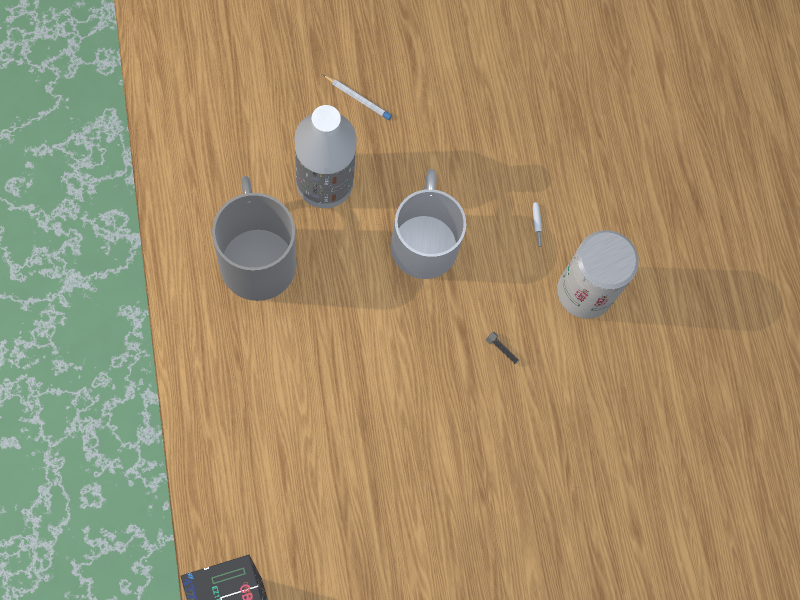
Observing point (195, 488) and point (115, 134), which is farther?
point (115, 134)

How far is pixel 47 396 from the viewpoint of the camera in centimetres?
224.6

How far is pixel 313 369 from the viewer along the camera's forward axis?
1396 mm

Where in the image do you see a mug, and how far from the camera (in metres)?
(427, 231), 1.448 metres

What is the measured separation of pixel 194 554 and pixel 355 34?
0.64m

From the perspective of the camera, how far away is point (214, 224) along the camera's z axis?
132.1 centimetres

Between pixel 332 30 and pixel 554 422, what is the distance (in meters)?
0.54

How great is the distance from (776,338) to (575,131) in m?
0.34

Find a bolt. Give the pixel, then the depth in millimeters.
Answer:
(501, 347), 1409 millimeters

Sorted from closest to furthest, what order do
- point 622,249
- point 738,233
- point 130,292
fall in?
1. point 622,249
2. point 738,233
3. point 130,292

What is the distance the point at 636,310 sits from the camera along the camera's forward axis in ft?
4.73

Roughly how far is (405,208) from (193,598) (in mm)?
527

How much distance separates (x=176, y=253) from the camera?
4.674 feet

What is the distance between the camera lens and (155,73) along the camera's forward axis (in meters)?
1.49

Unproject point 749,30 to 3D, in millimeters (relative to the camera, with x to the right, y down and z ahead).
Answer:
(434, -335, 1557)

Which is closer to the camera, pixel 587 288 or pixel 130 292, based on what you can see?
pixel 587 288

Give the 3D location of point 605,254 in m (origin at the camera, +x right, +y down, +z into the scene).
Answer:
(0.218, -0.048, 1.328)

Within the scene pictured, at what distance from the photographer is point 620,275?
1322 mm

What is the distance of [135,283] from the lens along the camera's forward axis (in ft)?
7.60
